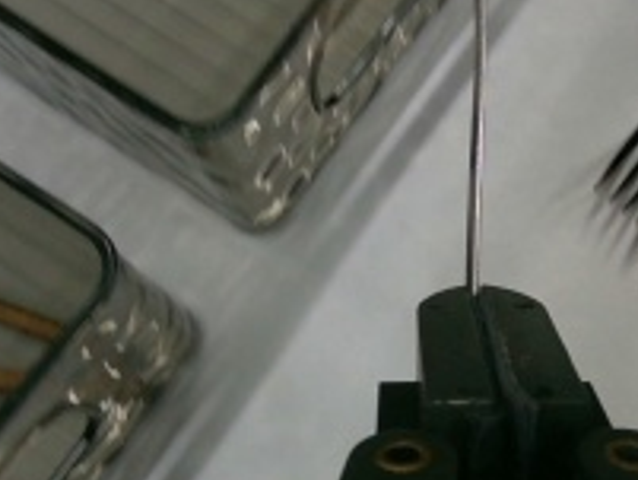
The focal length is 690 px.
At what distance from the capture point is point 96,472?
20.0 cm

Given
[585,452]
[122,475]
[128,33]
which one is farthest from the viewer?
[128,33]

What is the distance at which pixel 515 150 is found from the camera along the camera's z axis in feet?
0.745

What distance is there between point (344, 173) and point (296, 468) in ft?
0.311

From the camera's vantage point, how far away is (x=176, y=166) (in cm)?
19.8

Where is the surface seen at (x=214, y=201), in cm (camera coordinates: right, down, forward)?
(-3.0, -1.1, 21.1)

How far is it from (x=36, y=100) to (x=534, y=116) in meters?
0.166

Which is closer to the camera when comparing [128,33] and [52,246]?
[52,246]

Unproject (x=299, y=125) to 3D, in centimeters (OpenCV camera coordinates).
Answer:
(-0.4, -3.0, 19.0)

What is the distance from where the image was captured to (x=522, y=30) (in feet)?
0.788

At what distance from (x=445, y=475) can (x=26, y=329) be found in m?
0.180

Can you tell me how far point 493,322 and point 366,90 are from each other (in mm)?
137

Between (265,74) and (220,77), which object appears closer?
(265,74)

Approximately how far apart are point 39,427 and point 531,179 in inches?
6.26

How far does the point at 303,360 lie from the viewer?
0.213 metres

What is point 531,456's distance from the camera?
7.5cm

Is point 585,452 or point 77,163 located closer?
point 585,452

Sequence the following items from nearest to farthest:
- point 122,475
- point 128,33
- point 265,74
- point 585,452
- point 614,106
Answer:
point 585,452
point 265,74
point 122,475
point 614,106
point 128,33

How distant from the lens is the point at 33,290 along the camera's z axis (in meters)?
0.225

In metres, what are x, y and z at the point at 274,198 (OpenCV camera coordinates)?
(-0.012, -0.012, 0.207)

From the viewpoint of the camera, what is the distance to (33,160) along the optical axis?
0.240m

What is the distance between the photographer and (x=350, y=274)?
220 millimetres

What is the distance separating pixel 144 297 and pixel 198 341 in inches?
2.13
